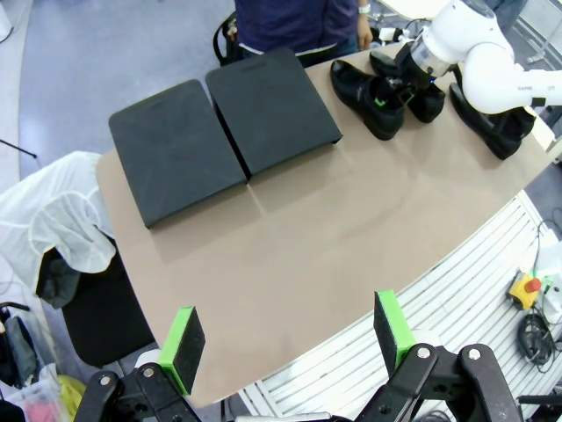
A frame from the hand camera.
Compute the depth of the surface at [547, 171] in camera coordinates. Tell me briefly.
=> Somewhere near 72.9in.
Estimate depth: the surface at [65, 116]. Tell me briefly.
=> 72.9in or so.
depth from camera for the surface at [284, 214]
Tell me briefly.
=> That's 25.4in.
